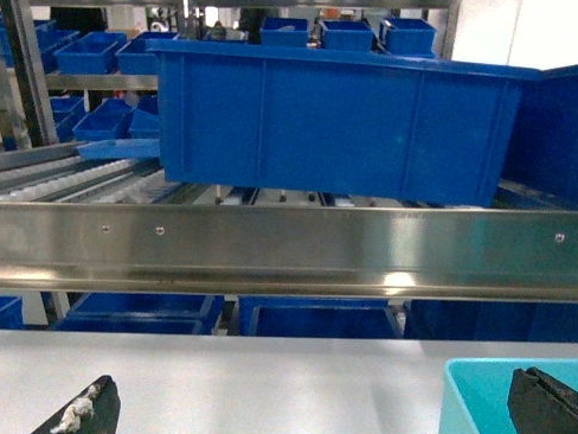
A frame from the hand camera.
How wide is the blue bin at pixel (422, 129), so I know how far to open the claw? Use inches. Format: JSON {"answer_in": 7}
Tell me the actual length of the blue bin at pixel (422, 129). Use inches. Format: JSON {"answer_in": 17}
